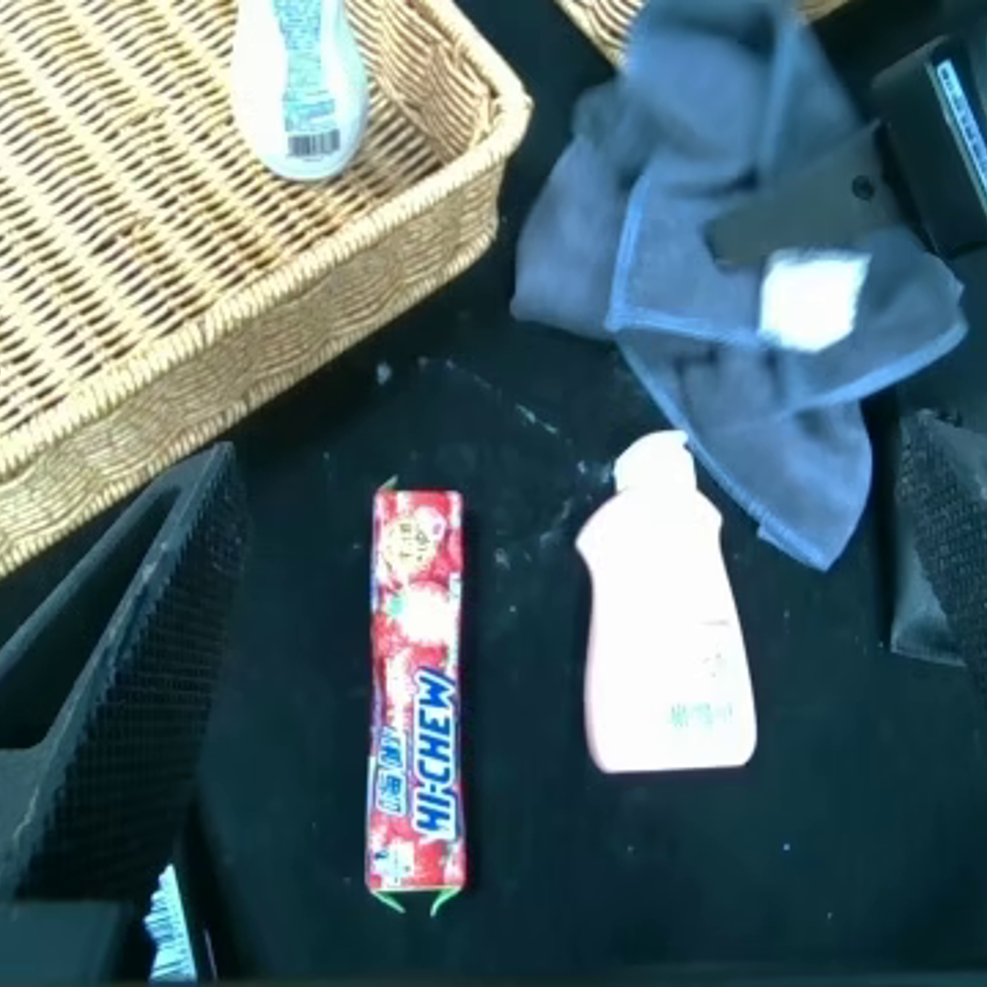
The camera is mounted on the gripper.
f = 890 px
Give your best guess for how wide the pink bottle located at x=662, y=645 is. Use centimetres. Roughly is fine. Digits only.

5

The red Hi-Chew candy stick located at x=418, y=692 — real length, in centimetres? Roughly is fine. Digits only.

13

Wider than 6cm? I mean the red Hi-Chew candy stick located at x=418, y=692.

no

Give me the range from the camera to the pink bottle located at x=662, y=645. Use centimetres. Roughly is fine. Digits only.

28

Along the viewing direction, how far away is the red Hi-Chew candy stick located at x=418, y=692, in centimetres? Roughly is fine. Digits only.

28

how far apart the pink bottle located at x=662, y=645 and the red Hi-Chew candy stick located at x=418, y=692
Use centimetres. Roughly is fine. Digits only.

8

